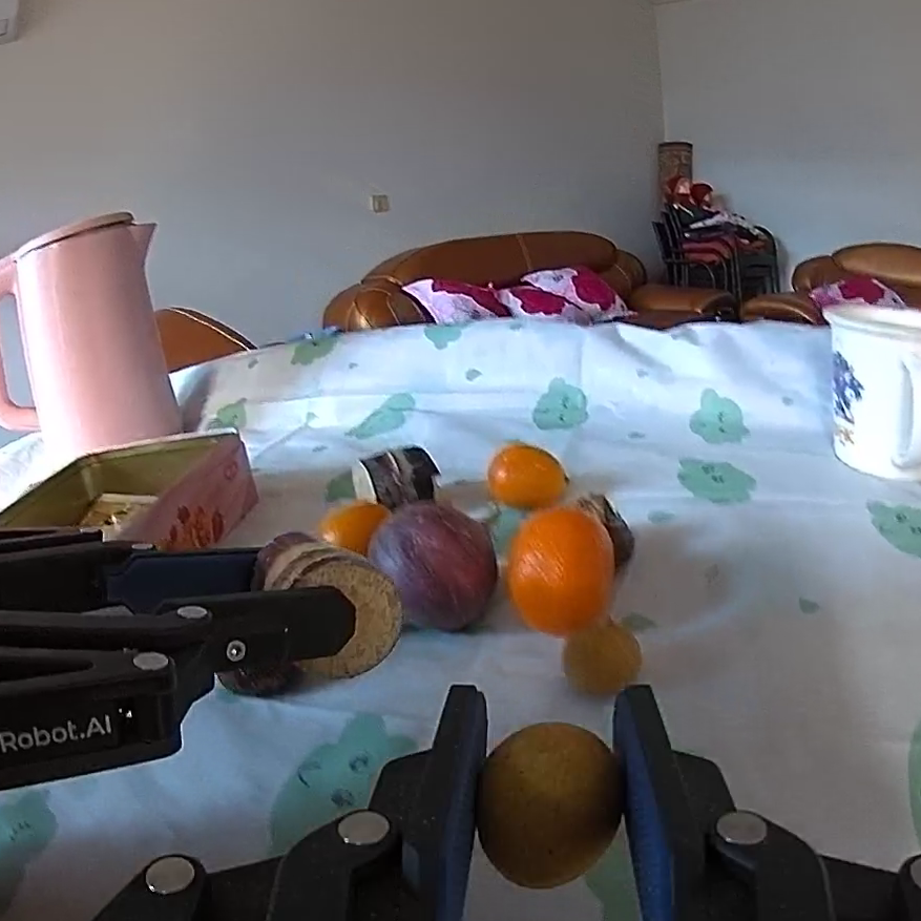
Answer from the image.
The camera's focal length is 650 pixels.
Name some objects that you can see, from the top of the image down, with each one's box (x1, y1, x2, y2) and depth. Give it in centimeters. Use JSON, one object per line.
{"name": "brown leather sofa", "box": [322, 231, 735, 331], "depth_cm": 259.6}
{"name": "pink patterned pillow", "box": [521, 267, 631, 322], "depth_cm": 310.4}
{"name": "pink patterned pillow", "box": [810, 276, 907, 309], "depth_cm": 304.7}
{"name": "pink patterned pillow", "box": [403, 278, 509, 326], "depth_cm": 256.0}
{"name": "pink patterned pillow", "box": [496, 282, 593, 325], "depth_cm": 280.5}
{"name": "orange fruit", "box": [487, 443, 567, 510], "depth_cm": 33.8}
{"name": "orange fruit", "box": [318, 501, 390, 557], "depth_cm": 28.0}
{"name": "purple round fruit", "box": [369, 502, 498, 631], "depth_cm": 23.0}
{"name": "orange fruit", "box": [506, 507, 614, 636], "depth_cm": 22.8}
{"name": "orange fruit", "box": [563, 621, 643, 696], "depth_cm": 20.6}

